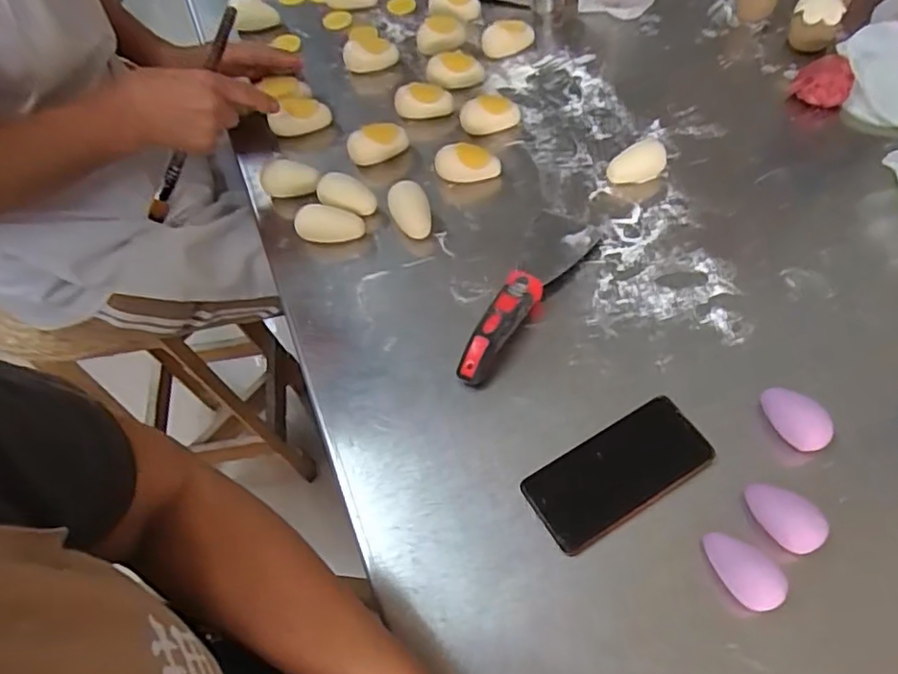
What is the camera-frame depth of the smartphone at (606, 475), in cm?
51.0
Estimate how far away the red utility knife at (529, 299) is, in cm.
58.9
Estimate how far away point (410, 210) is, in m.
0.626
